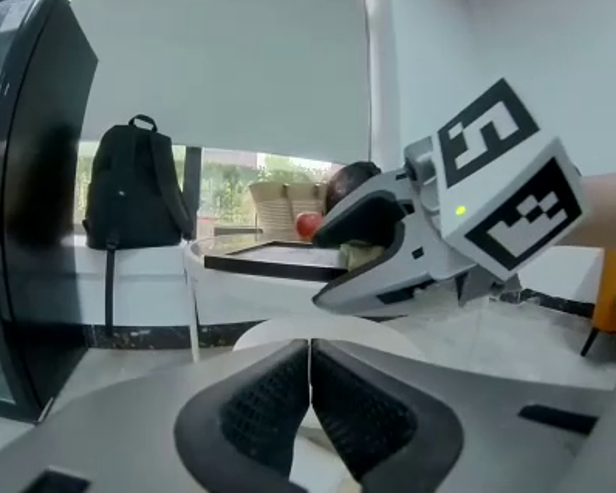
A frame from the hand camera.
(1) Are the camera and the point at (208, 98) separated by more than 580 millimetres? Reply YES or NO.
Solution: YES.
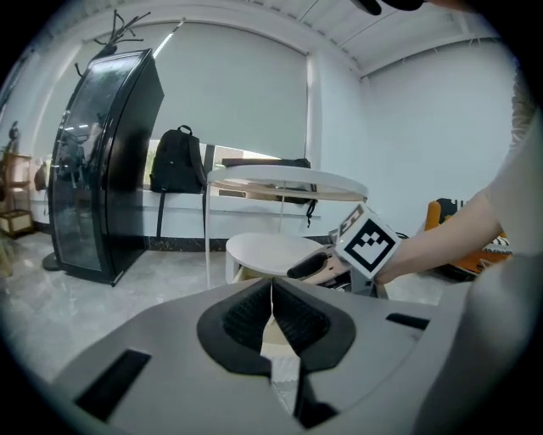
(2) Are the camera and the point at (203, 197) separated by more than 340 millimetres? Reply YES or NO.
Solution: YES.
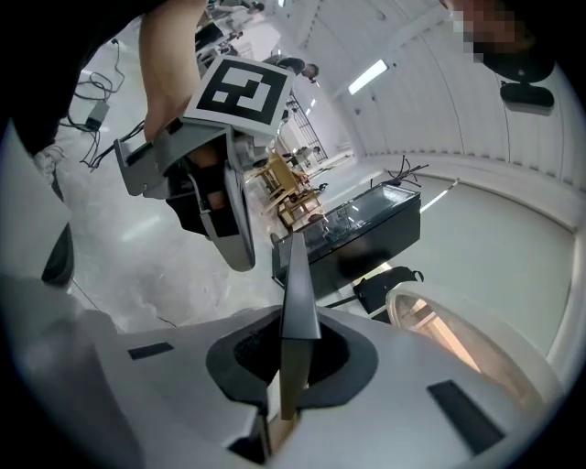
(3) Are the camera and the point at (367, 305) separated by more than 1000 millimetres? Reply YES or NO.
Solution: NO.
